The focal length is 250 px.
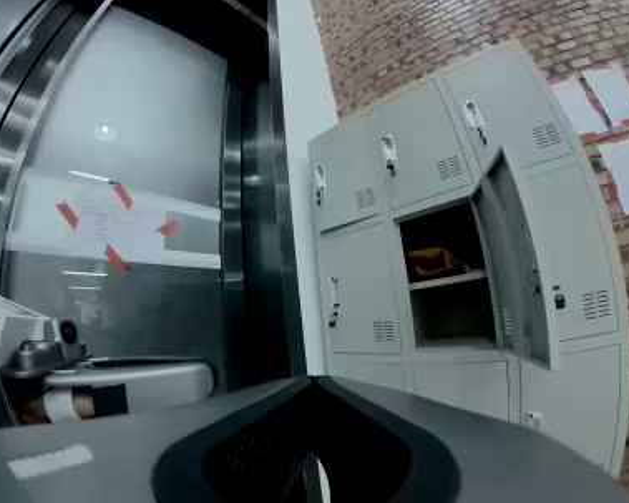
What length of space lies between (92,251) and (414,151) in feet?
3.41

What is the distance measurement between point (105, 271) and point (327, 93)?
1.60 m

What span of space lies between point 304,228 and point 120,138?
2.493 ft

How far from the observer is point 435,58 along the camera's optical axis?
112.6 cm

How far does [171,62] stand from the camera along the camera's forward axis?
0.93 meters

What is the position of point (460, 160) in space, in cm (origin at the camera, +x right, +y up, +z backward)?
(43.0, 27.2, -65.5)

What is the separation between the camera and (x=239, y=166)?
1081mm

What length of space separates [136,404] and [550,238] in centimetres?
78.4

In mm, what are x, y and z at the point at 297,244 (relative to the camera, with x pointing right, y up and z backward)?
(-62, 25, -930)

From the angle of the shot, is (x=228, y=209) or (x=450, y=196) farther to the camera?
(x=228, y=209)

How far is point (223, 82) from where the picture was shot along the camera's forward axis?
1137mm

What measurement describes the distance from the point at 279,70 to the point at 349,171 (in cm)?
71.6

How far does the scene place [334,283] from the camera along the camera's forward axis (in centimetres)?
90.6

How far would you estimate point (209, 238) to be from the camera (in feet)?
2.98

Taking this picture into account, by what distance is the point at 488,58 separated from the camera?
593 millimetres

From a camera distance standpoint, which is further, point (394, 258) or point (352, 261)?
point (352, 261)

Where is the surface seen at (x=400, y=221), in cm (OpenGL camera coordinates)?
(27.7, 9.7, -77.7)

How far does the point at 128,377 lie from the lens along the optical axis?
0.11 meters

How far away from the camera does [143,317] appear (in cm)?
66.9

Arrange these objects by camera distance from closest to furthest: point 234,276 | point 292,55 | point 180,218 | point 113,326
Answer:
point 113,326
point 180,218
point 234,276
point 292,55

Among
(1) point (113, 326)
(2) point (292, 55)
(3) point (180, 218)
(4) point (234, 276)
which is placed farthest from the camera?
(2) point (292, 55)

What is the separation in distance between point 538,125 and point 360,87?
1241mm

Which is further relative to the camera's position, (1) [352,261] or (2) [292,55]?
(2) [292,55]
